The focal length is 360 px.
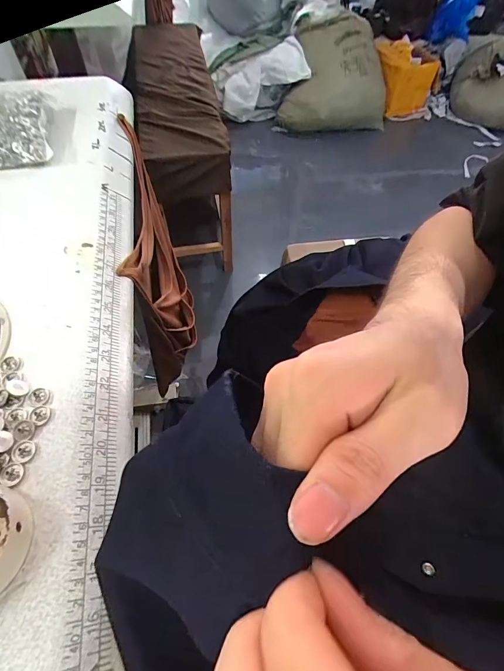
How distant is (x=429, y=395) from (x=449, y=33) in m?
2.53

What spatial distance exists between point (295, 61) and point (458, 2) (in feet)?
3.19

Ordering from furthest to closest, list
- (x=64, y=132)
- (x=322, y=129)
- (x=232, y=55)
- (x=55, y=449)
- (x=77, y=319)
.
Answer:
(x=322, y=129)
(x=232, y=55)
(x=64, y=132)
(x=77, y=319)
(x=55, y=449)

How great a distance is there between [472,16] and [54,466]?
2.61 metres

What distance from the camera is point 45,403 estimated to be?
263 millimetres

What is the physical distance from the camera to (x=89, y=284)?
1.065 ft

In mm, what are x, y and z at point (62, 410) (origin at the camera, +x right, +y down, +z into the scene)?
(-137, 54, 262)

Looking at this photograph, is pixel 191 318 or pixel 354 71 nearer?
pixel 191 318

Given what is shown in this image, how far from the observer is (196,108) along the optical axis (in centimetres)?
100.3

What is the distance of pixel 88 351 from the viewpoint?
0.29m

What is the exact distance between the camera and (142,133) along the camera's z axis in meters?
0.94

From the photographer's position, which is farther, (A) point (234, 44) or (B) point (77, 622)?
(A) point (234, 44)

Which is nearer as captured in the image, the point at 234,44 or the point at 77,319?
the point at 77,319

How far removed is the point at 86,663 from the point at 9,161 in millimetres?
449

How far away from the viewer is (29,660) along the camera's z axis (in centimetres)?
19.0

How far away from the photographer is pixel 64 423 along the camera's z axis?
0.845 feet

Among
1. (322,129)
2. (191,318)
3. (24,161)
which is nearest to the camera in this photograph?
(24,161)

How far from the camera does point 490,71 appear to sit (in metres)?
1.68

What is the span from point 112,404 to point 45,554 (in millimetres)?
102

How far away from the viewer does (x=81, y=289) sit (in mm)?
320

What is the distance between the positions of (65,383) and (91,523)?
101 mm

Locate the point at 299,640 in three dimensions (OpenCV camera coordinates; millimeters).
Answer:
(11, 69, 82)

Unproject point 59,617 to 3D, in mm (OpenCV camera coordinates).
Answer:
(-107, 157, 201)
